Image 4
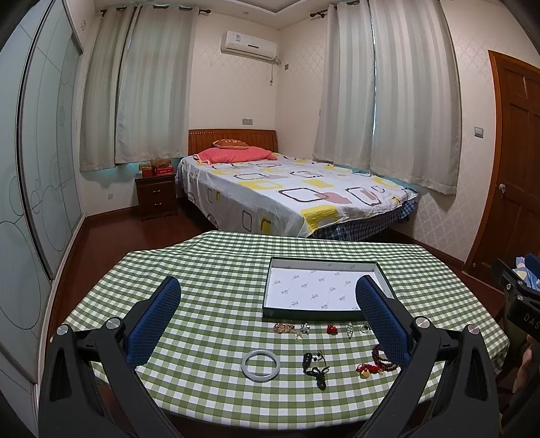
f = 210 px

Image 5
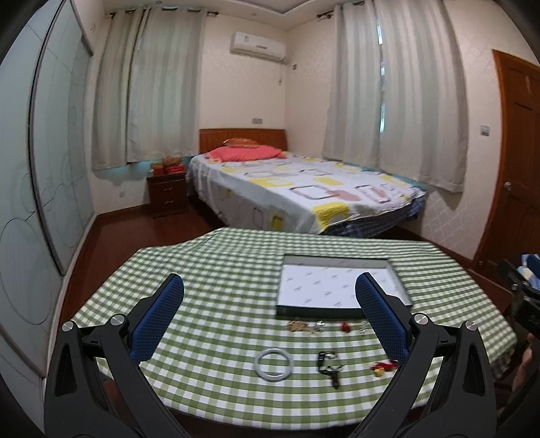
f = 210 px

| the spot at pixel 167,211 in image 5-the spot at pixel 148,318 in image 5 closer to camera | the spot at pixel 148,318 in image 5 |
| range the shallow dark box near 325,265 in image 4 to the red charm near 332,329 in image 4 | 24.1cm |
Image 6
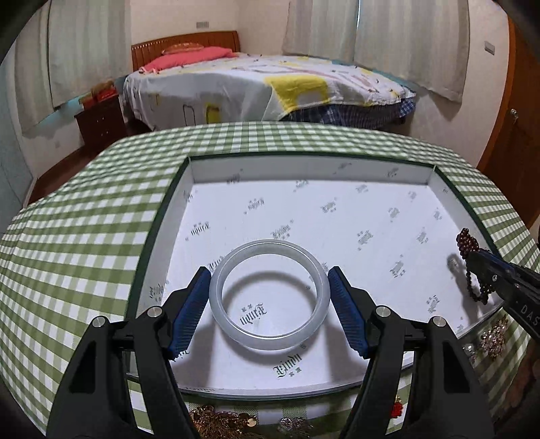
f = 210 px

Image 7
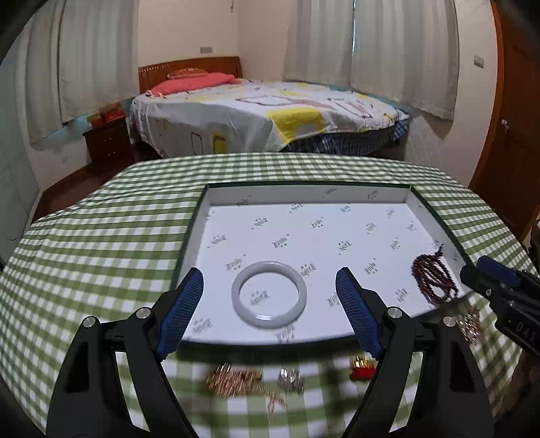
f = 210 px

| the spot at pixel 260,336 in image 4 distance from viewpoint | 38.8cm |
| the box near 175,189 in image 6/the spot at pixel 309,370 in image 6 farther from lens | the box near 175,189 in image 6 |
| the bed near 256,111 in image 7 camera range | 52.2cm |
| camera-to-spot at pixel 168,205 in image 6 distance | 16.5cm |
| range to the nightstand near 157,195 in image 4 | 208.5cm |
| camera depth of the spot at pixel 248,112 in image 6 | 45.6cm |
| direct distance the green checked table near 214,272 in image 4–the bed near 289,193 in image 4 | 67.0cm |
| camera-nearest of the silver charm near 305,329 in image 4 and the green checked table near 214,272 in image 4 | the silver charm |
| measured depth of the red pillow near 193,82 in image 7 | 161.1cm |
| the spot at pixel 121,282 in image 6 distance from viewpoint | 13.9cm |
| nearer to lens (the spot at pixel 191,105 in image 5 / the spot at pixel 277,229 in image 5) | the spot at pixel 277,229 in image 5 |
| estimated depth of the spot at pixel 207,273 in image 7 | 20.6cm |
